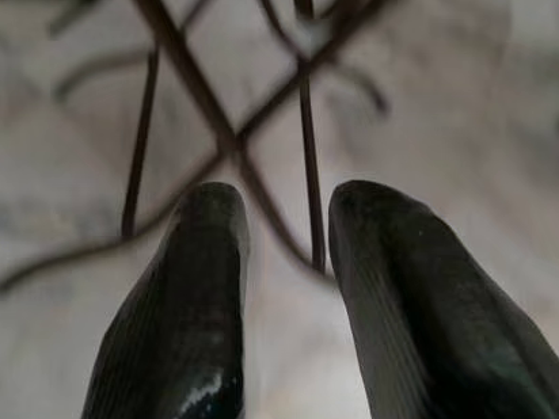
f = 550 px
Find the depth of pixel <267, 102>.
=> 20.2 in
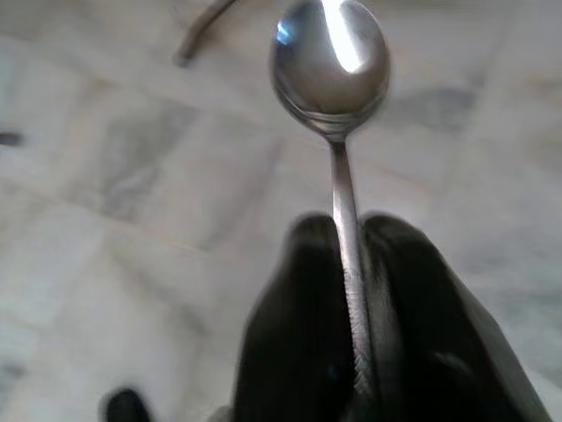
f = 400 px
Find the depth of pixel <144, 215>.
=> 29.6 in
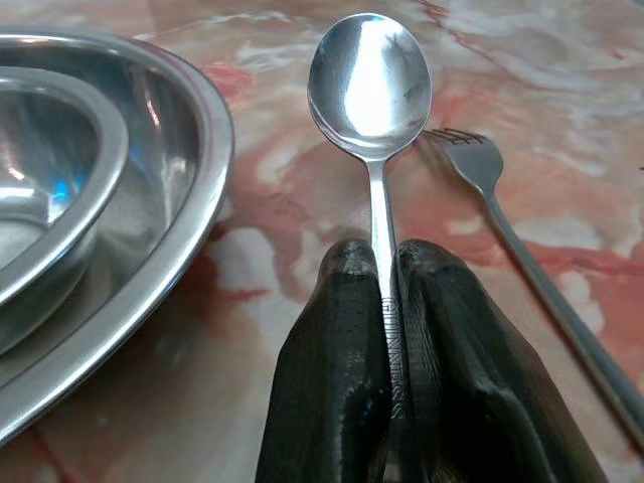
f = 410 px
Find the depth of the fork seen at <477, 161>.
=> 6.8 in
